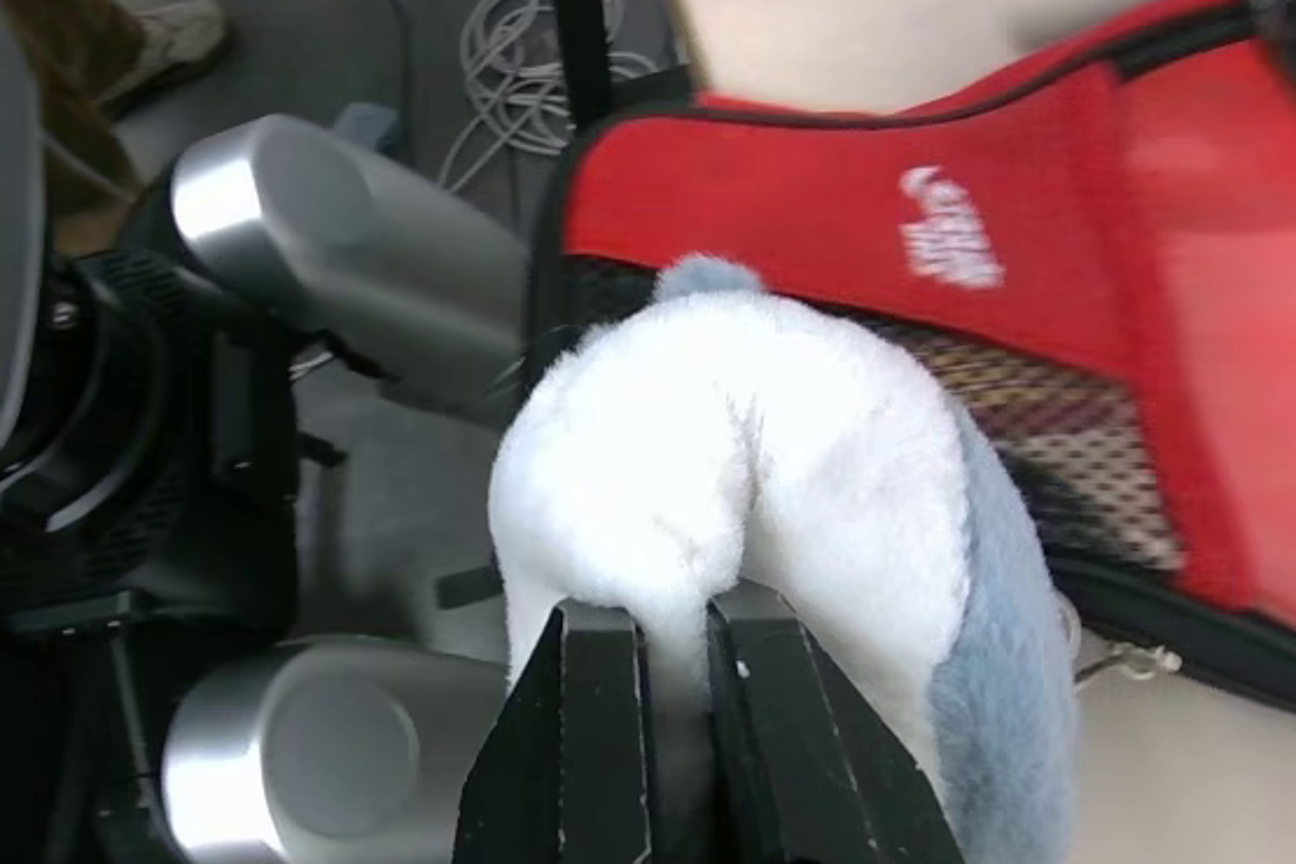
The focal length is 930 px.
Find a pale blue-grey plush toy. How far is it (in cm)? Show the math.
Location: (727, 435)
Edge pixels: (520, 413), (1074, 706)
Span in the image = sqrt((1074 - 520)^2 + (706 - 413)^2) = 627 px
True span: about 6.9 cm
Distance from the camera = focal length * true span / span in the image = 930 * 6.9 / 627 = 10.2 cm
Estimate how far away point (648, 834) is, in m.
0.063
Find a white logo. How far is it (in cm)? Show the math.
Location: (949, 248)
Edge pixels: (907, 249), (979, 216)
Span in the image = sqrt((979 - 907)^2 + (249 - 216)^2) = 79 px
True span: about 1.7 cm
Distance from the camera = focal length * true span / span in the image = 930 * 1.7 / 79 = 20.0 cm
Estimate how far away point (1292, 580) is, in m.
0.159
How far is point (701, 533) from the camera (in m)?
0.090
